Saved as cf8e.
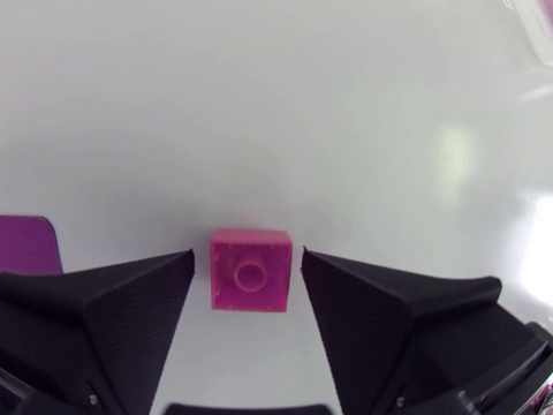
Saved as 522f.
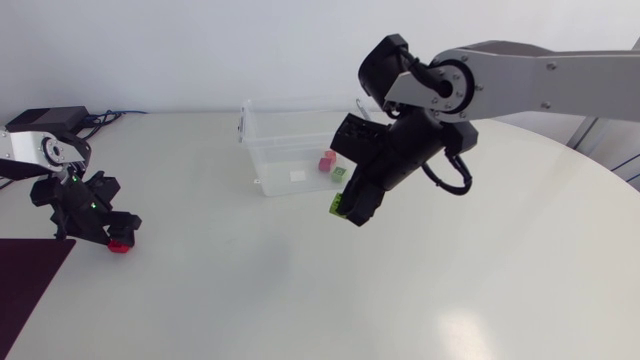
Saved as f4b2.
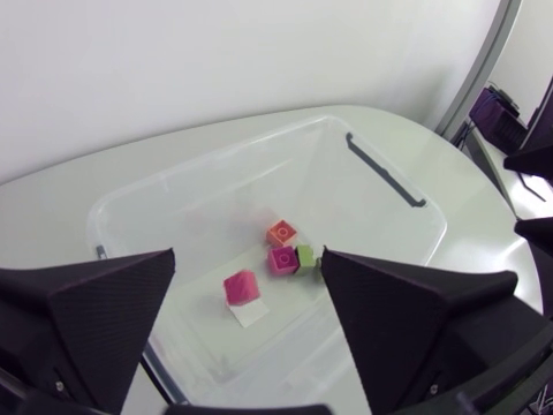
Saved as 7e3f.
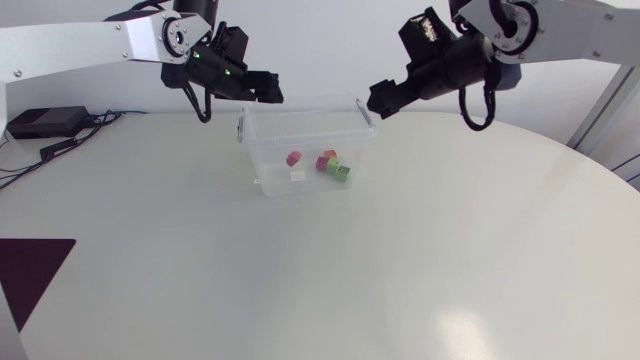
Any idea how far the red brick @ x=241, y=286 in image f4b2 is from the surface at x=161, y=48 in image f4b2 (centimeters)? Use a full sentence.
The real-world distance between the red brick @ x=241, y=286 in image f4b2 and the surface at x=161, y=48 in image f4b2 is approximately 37.6 cm.
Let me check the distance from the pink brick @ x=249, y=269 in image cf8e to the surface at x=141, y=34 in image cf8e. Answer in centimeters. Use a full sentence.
The real-world distance between the pink brick @ x=249, y=269 in image cf8e and the surface at x=141, y=34 in image cf8e is approximately 13.2 cm.
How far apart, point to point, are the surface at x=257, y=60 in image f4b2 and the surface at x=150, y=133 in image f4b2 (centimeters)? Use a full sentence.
The distance of the surface at x=257, y=60 in image f4b2 from the surface at x=150, y=133 in image f4b2 is about 26.0 cm.
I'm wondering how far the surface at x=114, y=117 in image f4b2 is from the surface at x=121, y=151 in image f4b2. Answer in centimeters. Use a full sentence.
The surface at x=121, y=151 in image f4b2 and the surface at x=114, y=117 in image f4b2 are 6.6 cm apart.
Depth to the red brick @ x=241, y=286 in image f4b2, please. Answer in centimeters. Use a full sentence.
Along the camera's viewing axis, the red brick @ x=241, y=286 in image f4b2 is 26.2 cm out.
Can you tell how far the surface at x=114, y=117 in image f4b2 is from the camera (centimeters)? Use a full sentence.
Relative to the camera, the surface at x=114, y=117 in image f4b2 sits at a depth of 38.1 cm.
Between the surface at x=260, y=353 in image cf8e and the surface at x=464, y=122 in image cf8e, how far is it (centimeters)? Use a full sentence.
The direct distance between the surface at x=464, y=122 in image cf8e and the surface at x=260, y=353 in image cf8e works out to 18.2 cm.
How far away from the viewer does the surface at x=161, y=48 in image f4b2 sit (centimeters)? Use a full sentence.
The estimated depth of the surface at x=161, y=48 in image f4b2 from the camera is 33.6 cm.
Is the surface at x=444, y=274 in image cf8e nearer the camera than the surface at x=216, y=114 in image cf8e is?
no
